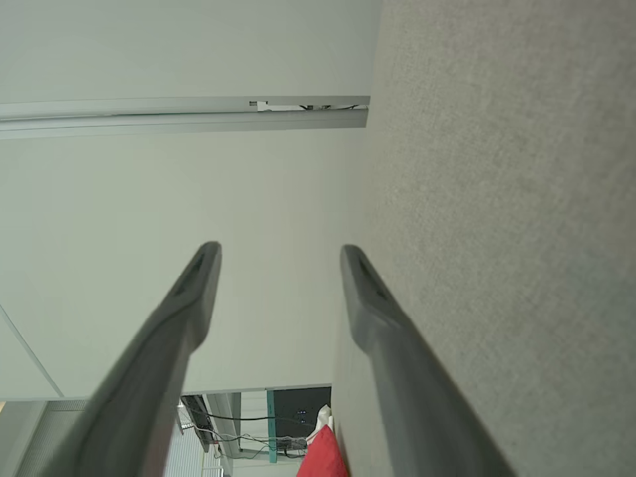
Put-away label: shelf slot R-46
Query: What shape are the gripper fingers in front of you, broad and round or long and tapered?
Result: Long and tapered
Query: Along the viewing direction, how far away is the spot seen at [322, 453]?
Result: 517mm
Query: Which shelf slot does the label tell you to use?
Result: R-46
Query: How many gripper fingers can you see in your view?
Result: Two
Query: Estimate the camera's range to the spot at [473, 99].
Result: 173mm
Query: How far does the spot at [440, 289] lie from the point of view of this shot?
Result: 213mm
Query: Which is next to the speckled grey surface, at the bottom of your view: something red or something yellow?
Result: Something red
Query: Tell me if the spot at [102, 293] is farther away than the spot at [609, 82]. Answer yes or no.
Result: Yes
